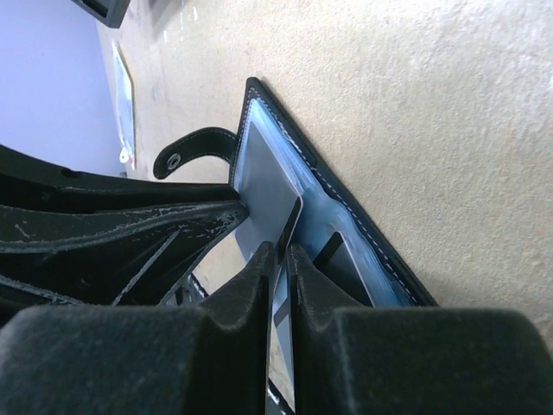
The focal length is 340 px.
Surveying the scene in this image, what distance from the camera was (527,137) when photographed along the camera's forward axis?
0.069m

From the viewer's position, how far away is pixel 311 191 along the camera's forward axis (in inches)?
5.10

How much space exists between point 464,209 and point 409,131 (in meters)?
0.026

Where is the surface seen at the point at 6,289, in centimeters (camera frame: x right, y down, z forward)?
(-10.0, 2.8, 12.1)

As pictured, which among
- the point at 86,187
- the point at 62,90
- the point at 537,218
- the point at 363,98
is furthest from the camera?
the point at 62,90

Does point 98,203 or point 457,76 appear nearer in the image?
point 457,76

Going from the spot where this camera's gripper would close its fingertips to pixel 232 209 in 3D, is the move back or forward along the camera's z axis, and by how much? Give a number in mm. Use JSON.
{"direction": "forward", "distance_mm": 24}

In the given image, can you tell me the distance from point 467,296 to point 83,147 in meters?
0.708

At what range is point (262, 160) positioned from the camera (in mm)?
156

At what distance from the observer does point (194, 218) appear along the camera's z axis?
162 mm

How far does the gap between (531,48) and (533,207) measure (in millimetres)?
32

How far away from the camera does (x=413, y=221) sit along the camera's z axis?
100 mm

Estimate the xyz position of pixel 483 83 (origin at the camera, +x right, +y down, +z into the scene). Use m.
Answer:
(0.045, -0.029, 0.074)

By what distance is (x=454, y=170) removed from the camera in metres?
0.085

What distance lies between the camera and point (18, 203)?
0.136m

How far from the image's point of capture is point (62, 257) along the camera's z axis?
134mm

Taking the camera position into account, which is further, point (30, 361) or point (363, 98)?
point (363, 98)

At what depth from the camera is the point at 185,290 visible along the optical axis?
399 millimetres

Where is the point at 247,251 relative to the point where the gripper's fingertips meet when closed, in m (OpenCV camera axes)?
(-0.019, 0.007, 0.047)

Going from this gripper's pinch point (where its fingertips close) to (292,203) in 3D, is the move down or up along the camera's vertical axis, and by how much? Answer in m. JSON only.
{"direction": "up", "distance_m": 0.019}

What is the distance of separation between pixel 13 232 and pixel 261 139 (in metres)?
0.100

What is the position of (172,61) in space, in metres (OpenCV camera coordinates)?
(-0.084, -0.115, 0.258)

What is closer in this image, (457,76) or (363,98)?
(457,76)

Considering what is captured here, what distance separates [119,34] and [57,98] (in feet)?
0.878

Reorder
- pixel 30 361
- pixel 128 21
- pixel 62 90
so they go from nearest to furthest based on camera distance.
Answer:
pixel 30 361, pixel 128 21, pixel 62 90

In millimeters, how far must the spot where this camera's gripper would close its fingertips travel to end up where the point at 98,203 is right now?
84

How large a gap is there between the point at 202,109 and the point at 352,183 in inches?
5.75
